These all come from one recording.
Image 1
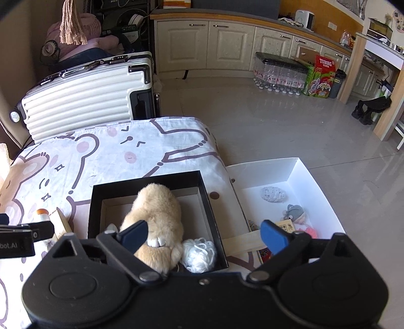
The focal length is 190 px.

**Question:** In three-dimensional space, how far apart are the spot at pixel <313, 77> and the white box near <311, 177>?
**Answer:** 114.2 centimeters

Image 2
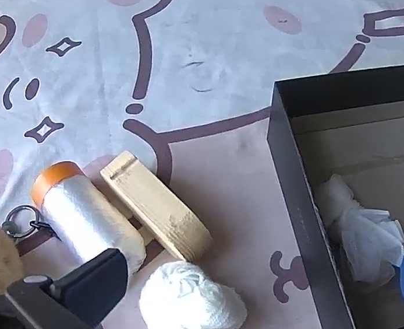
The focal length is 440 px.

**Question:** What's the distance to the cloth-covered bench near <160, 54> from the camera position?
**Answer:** 40.4 centimeters

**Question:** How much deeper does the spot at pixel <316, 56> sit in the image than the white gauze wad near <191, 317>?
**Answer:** 15.3 centimeters

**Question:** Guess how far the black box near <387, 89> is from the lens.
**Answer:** 31.6 centimeters

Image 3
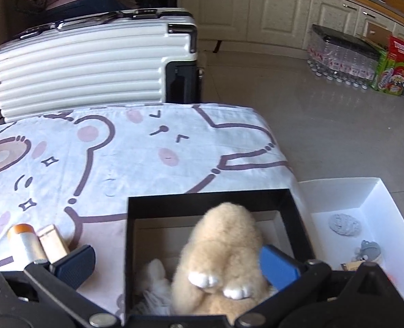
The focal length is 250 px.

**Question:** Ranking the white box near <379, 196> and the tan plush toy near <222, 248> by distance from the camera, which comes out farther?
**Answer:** the white box

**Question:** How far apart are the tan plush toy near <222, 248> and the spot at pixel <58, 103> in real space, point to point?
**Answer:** 49.4 centimeters

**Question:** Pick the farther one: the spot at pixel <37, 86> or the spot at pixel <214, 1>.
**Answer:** the spot at pixel <214, 1>

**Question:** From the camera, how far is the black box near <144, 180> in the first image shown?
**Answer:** 32.3 centimeters

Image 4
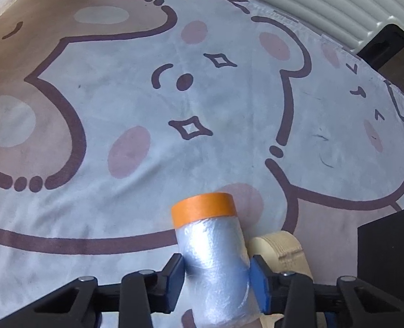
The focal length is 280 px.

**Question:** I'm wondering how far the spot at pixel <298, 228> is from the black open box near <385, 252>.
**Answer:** 8.8 centimeters

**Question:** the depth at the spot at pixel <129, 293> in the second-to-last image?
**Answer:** 21.6 centimeters

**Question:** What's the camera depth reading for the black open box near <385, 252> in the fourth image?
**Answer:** 19.9 centimeters

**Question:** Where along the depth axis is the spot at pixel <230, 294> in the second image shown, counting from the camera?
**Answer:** 25.8 centimeters

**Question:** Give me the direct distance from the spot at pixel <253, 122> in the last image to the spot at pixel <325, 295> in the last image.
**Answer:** 19.9 centimeters

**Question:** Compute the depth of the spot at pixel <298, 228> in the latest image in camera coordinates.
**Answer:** 22.7 centimeters

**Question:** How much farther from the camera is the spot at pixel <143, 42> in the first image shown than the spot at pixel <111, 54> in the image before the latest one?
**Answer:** 55.4 centimeters

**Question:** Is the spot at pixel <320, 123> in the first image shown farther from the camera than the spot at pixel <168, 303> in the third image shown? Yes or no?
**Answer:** yes

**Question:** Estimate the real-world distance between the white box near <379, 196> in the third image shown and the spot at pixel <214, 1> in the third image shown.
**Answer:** 115.3 centimeters

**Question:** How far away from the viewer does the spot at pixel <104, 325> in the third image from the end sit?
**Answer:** 28.4 centimeters

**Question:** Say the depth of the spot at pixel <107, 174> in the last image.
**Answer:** 20.2 centimeters

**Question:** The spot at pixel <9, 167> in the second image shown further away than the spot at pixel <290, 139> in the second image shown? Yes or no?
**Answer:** yes

